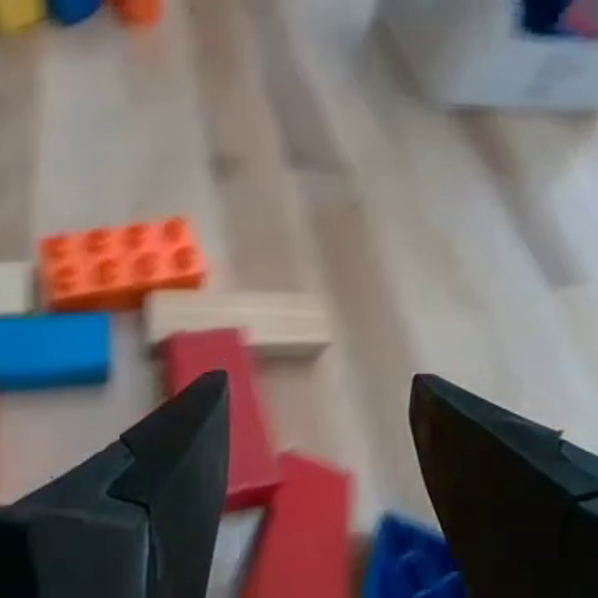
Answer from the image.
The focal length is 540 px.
Suppose the image is cut in two down the middle and only the left piece is saved. Is the orange block at [105, 264] in the saved piece?
=> yes
Suppose the orange block at [105, 264] gets flicked horizontally so it crosses the whole picture before leaving. Does it go left or right?
=> right
